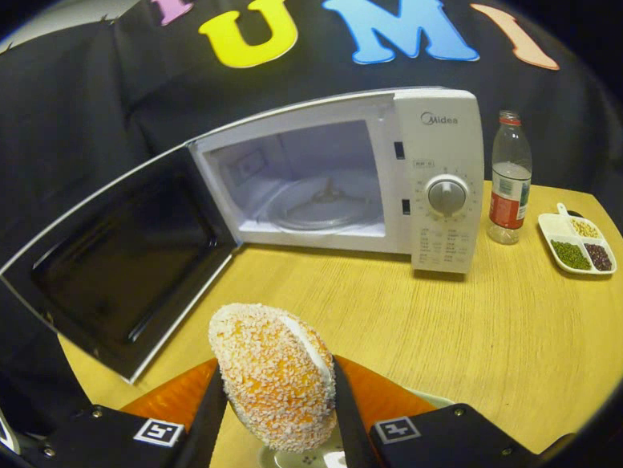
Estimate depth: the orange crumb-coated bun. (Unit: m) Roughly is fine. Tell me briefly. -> 0.10 meters from the camera.
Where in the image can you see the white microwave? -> (439, 144)
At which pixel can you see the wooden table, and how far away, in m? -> (484, 345), 0.20 meters
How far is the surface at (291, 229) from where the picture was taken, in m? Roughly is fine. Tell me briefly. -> Depth: 0.39 meters.
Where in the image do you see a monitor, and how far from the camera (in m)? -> This image doesn't seem to have a monitor in it.
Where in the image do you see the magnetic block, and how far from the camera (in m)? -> I'd need a view that shows the magnetic block, and this one doesn't.
